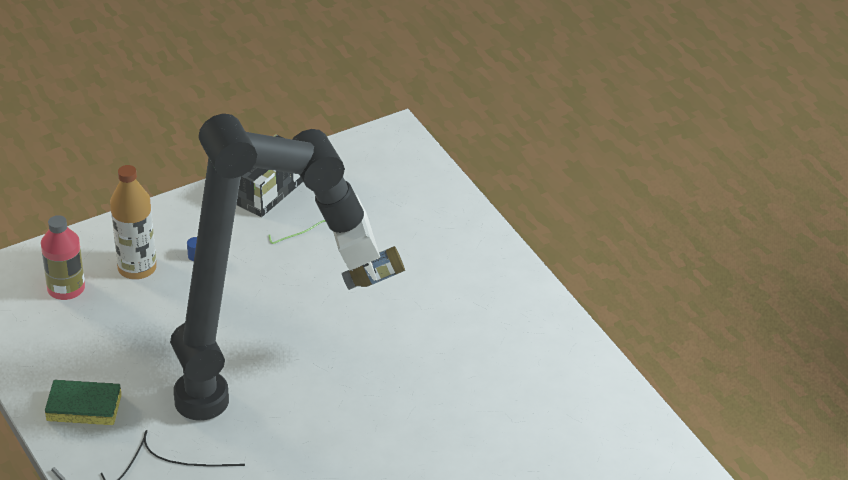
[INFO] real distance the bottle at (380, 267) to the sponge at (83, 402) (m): 0.52
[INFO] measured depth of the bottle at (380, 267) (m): 3.90
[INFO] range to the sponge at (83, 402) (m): 3.92
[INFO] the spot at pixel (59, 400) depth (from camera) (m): 3.93
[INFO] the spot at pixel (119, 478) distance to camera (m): 3.83
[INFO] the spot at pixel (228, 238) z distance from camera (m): 3.73
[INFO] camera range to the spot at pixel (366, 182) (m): 4.36
